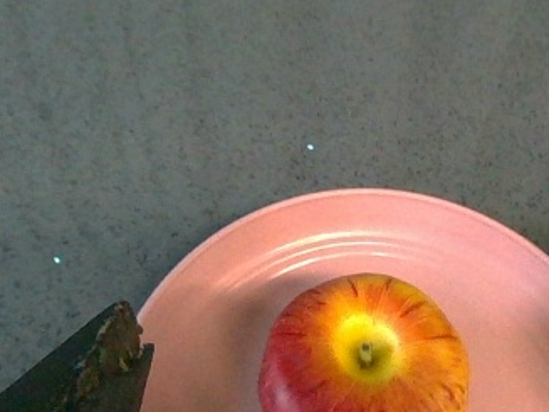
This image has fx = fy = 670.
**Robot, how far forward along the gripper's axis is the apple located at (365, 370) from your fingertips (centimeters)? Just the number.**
7.1

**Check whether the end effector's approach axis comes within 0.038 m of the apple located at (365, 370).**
no

